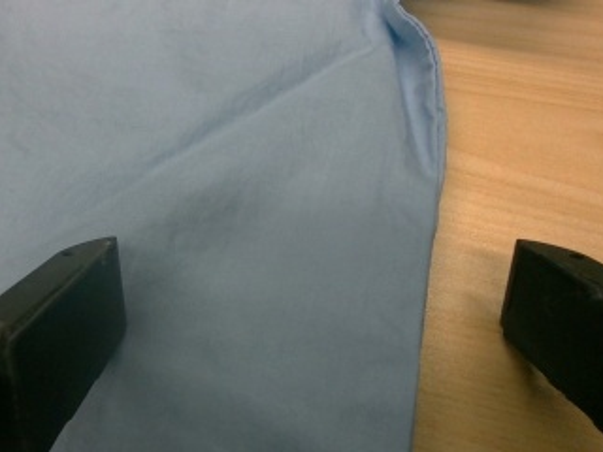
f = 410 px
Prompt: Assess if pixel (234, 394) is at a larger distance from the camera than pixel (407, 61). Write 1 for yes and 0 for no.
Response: 0

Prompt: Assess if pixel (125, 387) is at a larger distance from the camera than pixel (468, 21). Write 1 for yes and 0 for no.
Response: 0

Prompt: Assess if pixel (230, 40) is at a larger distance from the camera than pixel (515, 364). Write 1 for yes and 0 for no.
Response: 1

